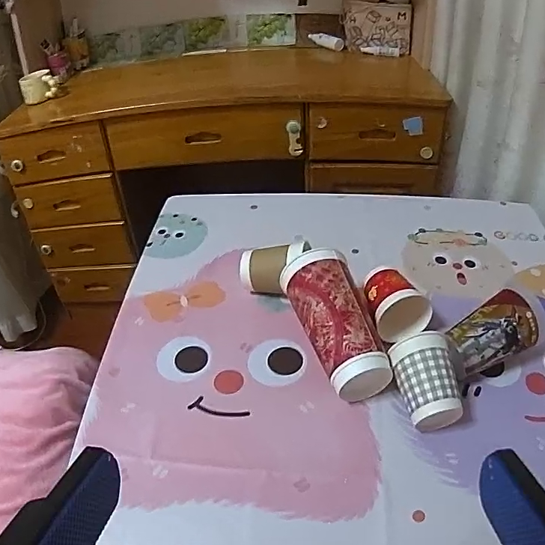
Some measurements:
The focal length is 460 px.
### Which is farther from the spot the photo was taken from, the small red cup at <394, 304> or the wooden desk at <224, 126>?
The wooden desk

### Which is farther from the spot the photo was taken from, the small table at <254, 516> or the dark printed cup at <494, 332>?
The dark printed cup

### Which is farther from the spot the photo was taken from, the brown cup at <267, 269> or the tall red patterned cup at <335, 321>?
The brown cup

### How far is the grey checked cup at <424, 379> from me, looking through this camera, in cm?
46.6 cm

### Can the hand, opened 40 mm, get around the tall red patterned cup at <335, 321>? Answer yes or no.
No

